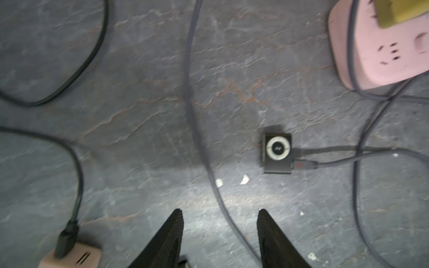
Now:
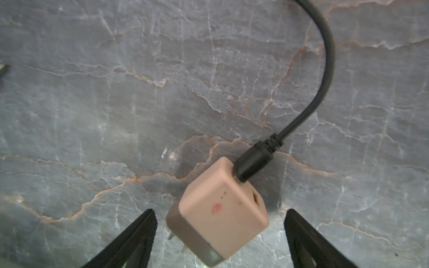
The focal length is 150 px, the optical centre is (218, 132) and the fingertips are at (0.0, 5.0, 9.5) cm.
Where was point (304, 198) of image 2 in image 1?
[130, 234]
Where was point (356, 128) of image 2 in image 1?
[133, 183]
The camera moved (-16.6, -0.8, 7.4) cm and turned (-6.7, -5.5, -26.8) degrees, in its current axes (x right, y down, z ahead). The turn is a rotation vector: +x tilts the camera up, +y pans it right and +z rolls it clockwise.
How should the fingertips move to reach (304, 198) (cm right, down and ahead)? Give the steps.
Same point in image 1: (130, 234)
Lens distortion: small
Corrected for the turn = (130, 234) rotated by (6.7, 5.5, 26.8) degrees = (124, 165)
Shift in x = 124 - 304 = -180 px
Pixels from centre = 124 - 218 = -94 px
Depth = (focal length * move right - pixels from centre * move ahead) / shift = (150 * (-16.6) - (-94) * 7.4) / (-180) = (-2490 - (-695.6)) / (-180) = -1794.4 / (-180) = 10.0 cm
Right of the camera ≈ 5.7 cm
Down from the camera ≈ 4.1 cm
From the fingertips = (right, down, depth) - fingertips = (5.7, 4.1, 10.0) - (0.0, 5.0, 9.5) = (5.7, -0.9, 0.5) cm
Is that point where the fingertips would close? no
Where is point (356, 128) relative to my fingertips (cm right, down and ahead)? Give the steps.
Same point in image 1: (133, 183)
Lens distortion: small
Corrected for the turn = (133, 183) rotated by (6.7, 5.5, 26.8) degrees = (143, 125)
Shift in x = 143 - 356 = -213 px
Pixels from centre = 143 - 218 = -75 px
Depth = (focal length * move right - pixels from centre * move ahead) / shift = (150 * (-16.6) - (-75) * 7.4) / (-213) = (-2490 - (-555)) / (-213) = -1935 / (-213) = 9.1 cm
Right of the camera = (x - centre x) * depth / focal length = (356 - 218) * 9.1 / 150 = 8.4 cm
Down from the camera = (y - centre y) * depth / focal length = (128 - 132) * 9.1 / 150 = -0.2 cm
From the fingertips = (right, down, depth) - fingertips = (8.4, -0.2, 9.1) - (0.0, 5.0, 9.5) = (8.4, -5.2, -0.4) cm
Is that point where the fingertips would close? no
